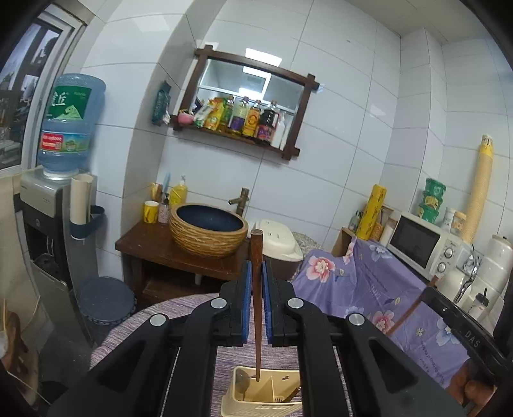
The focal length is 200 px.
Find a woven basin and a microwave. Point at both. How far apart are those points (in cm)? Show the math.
Woven basin: pixel (205, 230), depth ≈ 75.8 cm
Microwave: pixel (424, 246), depth ≈ 69.5 cm
Difference across the image ≈ 103.2 cm
Depth difference = 75.8 − 69.5 = 6.3 cm
Distance = √(difference across the image² + depth difference²) = √(103.2² + 6.3²) = 103.4 cm
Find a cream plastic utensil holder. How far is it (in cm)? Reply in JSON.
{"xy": [280, 381], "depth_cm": 26.4}
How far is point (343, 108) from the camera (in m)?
1.059
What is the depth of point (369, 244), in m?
1.009
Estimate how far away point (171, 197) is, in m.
1.033
